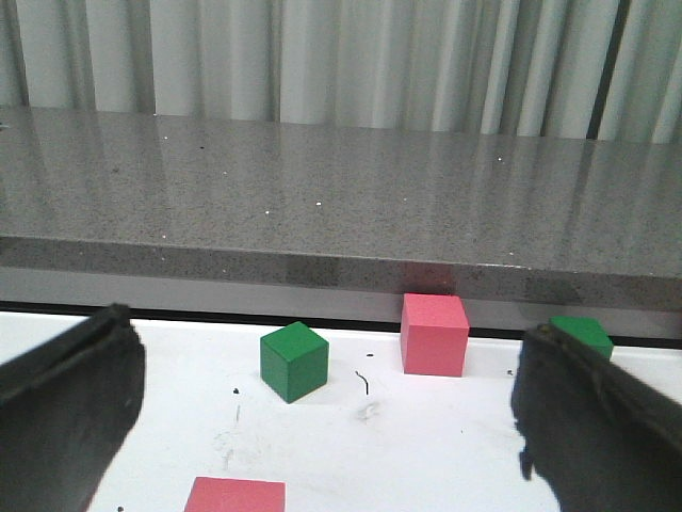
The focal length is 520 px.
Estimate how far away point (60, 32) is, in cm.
110.1
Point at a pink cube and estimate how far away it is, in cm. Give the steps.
Location: (434, 328)
Endpoints: (432, 375), (436, 296)
Apparent size = √((436 - 432)² + (375 - 296)²) = 79 px
Actual size ≈ 8.1 cm
Distance from the camera = focal length · actual size / apparent size = 520 · 8.1 / 79 = 53.3 cm
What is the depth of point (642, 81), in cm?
110.7
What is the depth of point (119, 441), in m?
0.090
